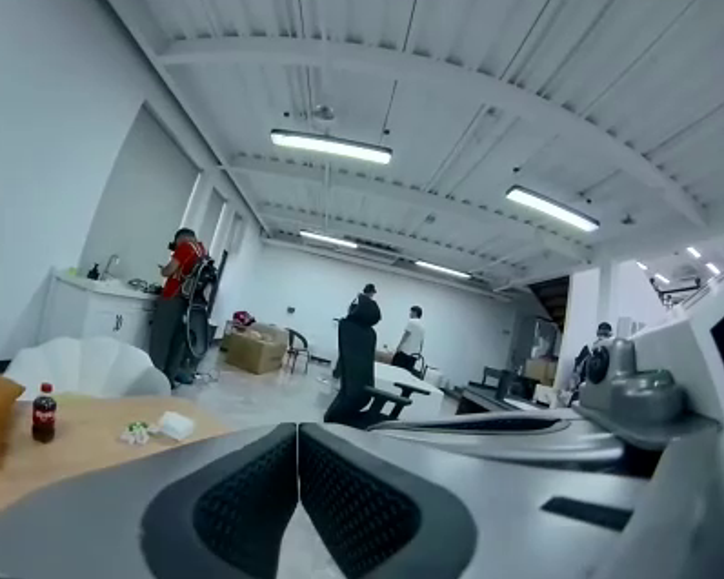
Estimate how far from the lens the spot at pixel (x=444, y=264) is. I need it in m. Tell me briefly.
Answer: 5.00 m or so.
depth from camera for the spot at pixel (x=175, y=345)
I need it in m. Tell me briefly.
Answer: About 2.00 m from the camera.
How far does the spot at pixel (x=270, y=93) lie from the point of view of this shot (m)? Tell me briefly.
Answer: Depth: 2.14 m.
